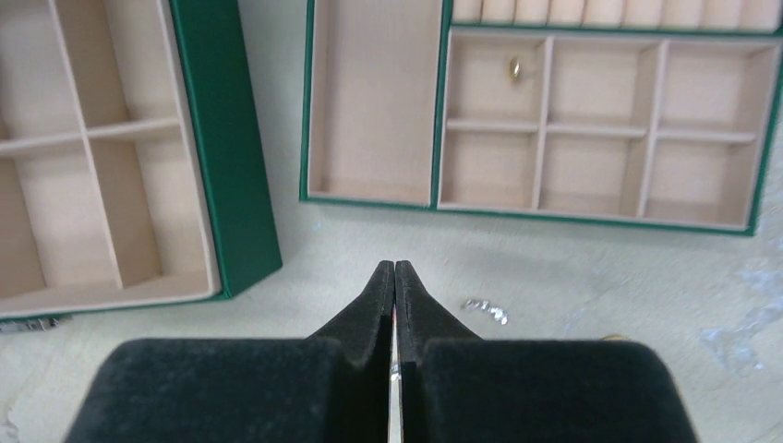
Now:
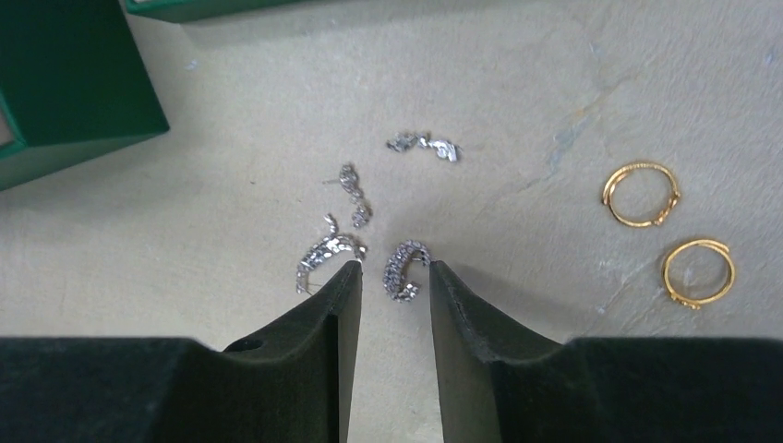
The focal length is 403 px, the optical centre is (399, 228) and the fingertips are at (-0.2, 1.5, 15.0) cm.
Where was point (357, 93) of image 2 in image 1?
[443, 270]
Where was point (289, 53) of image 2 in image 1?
[398, 235]
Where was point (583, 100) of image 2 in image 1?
[586, 296]
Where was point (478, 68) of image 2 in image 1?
[526, 269]
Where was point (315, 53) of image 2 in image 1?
[417, 238]
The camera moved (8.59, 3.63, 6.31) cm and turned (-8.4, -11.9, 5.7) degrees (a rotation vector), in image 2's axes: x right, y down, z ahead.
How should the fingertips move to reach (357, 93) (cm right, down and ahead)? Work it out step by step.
In image 1: (443, 270)
Lens distortion: small
Corrected for the turn = (443, 270) rotated by (8.4, 11.9, -5.7) degrees = (532, 202)
Shift in x = 532 - 357 = 175 px
Pixels from centre = 532 - 399 = 133 px
Depth = (focal length * move right - pixels from centre * move ahead) / shift = (403 * 8.59 - 133 * 6.31) / 175 = (3461.77 - 839.23) / 175 = 2622.54 / 175 = 15.0 cm
Right of the camera = (x - centre x) * depth / focal length = (357 - 399) * 15.0 / 403 = -1.6 cm
Down from the camera = (y - centre y) * depth / focal length = (93 - 228) * 15.0 / 403 = -5.0 cm
From the fingertips = (right, down, depth) - fingertips = (-1.6, -5.0, 15.0) - (-0.2, 1.5, 15.0) = (-1.4, -6.5, 0.0) cm
If I closed now, would that point be between the fingertips? no
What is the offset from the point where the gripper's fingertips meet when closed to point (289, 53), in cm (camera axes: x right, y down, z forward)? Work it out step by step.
In image 1: (398, 235)
Lens distortion: small
Corrected for the turn = (398, 235) rotated by (8.4, 11.9, -5.7) degrees = (481, 171)
Shift in x = 481 - 289 = 192 px
Pixels from centre = 481 - 399 = 82 px
Depth = (focal length * move right - pixels from centre * move ahead) / shift = (403 * 8.59 - 82 * 6.31) / 192 = (3461.77 - 517.42) / 192 = 2944.35 / 192 = 15.3 cm
Right of the camera = (x - centre x) * depth / focal length = (289 - 399) * 15.3 / 403 = -4.2 cm
Down from the camera = (y - centre y) * depth / focal length = (53 - 228) * 15.3 / 403 = -6.6 cm
From the fingertips = (right, down, depth) - fingertips = (-4.2, -6.6, 15.3) - (-0.2, 1.5, 15.0) = (-4.0, -8.1, 0.3) cm
If I closed now, would that point be between the fingertips? no
